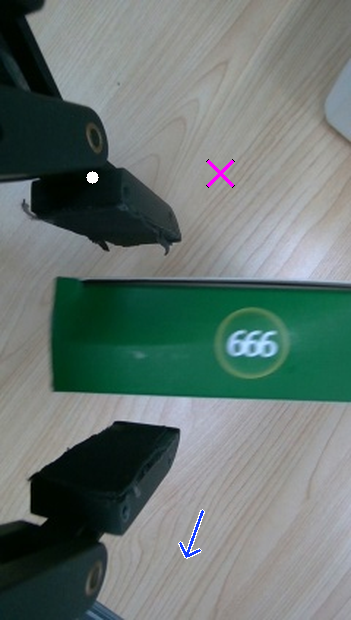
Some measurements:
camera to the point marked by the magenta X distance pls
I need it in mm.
~211 millimeters
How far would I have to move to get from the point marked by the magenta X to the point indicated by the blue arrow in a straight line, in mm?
~268 millimeters
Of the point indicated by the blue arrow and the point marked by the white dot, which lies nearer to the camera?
the point marked by the white dot
